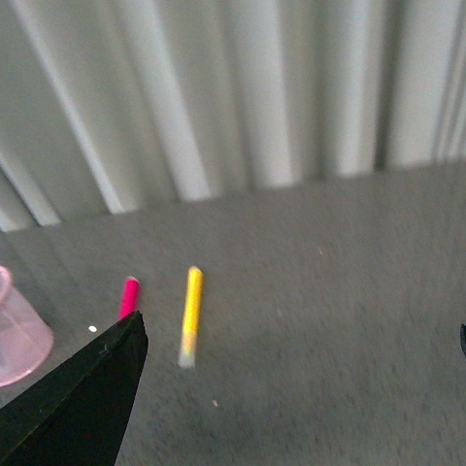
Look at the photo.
Question: How should I move — left/right, up/down — so the gripper aims at the pink cup?
Answer: 261 mm left, 202 mm down.

Question: Work out how far the pink cup is from the camera's viewpoint.
Answer: 368 mm.

Question: How far does the arm still need to advance before the fingertips are even with the pink pen?
Answer: 312 mm.

Question: Tell me whether the pink pen is left or right of the end effector.
Answer: Left.

